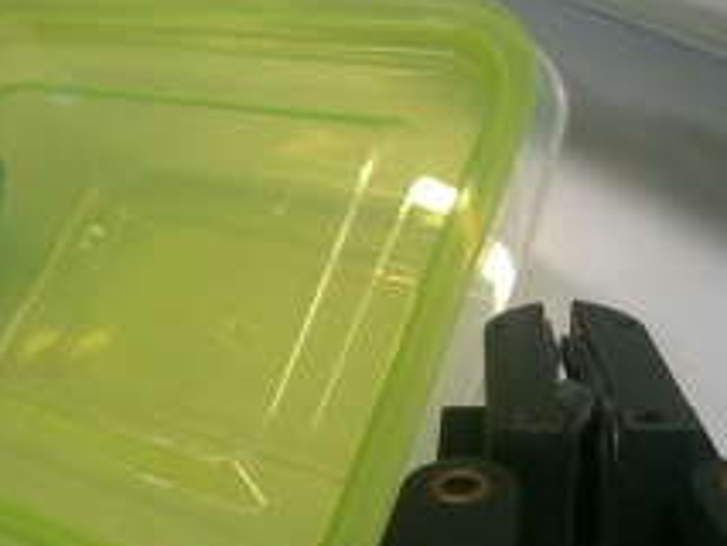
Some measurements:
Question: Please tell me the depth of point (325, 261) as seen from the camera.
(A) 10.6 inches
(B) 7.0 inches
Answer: B

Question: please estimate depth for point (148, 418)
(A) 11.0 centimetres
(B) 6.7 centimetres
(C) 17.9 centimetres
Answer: C

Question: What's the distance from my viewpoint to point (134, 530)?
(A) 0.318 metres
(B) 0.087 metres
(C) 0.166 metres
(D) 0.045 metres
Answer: C

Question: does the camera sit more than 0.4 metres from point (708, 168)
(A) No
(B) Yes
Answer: A

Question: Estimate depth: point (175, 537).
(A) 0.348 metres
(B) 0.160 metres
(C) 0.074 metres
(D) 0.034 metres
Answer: B

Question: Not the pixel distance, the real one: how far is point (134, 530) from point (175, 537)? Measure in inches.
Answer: 0.4 inches.

